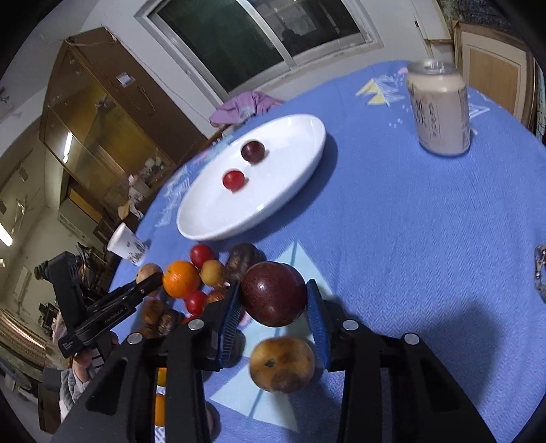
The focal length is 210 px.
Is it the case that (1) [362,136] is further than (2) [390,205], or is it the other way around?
(1) [362,136]

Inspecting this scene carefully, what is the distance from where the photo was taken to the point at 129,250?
37.3 cm

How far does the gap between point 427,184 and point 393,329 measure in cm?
13.0

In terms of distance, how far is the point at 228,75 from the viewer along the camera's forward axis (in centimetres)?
115.6

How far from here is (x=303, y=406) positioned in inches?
4.09

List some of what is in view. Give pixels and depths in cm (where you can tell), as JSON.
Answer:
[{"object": "pale can", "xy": [439, 112]}, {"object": "dark purple fruit", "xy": [273, 298], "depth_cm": 10.6}, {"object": "brown fruit", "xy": [282, 365], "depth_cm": 10.4}]

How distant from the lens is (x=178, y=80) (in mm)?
1046

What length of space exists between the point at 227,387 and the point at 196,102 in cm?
156.3

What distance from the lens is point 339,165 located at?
0.230 metres

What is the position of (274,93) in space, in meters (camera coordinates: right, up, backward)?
(0.003, 0.882, -1.123)

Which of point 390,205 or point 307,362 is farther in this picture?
point 390,205

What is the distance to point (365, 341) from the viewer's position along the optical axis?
64 mm

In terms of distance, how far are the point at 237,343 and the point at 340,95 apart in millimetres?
448

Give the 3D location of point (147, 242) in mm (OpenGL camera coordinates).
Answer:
(-311, -25, -450)

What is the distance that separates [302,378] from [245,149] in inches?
12.27

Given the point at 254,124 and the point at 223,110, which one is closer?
the point at 254,124

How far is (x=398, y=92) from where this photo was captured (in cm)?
25.0

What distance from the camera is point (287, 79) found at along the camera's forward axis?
1.054m
